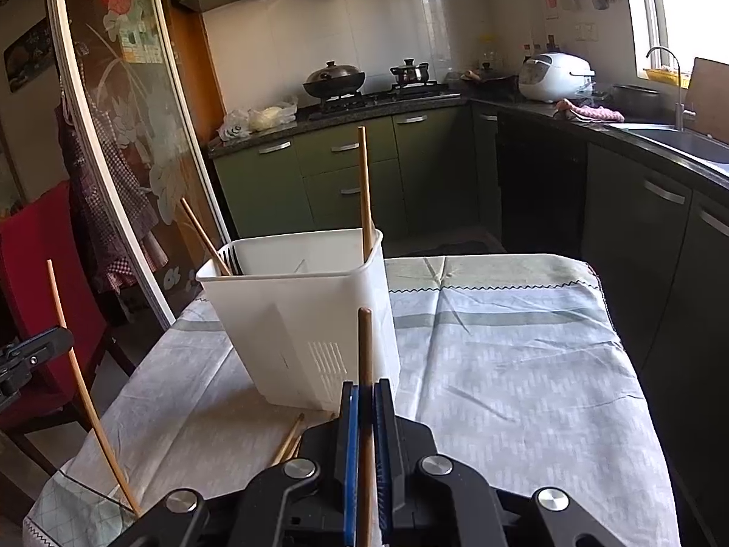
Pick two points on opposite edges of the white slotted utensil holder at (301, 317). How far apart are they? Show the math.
True span ≈ 16.0 cm
Opposite edges: (287, 234), (317, 408)
Span in the image = √((317 - 287)² + (408 - 234)²) = 177 px
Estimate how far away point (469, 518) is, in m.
0.059
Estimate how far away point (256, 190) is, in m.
1.713
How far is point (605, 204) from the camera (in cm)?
85.4
